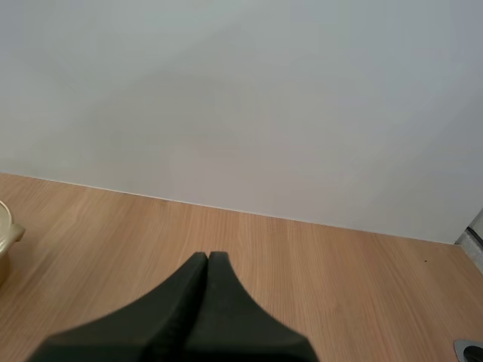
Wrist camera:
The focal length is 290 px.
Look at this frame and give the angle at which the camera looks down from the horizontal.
34°
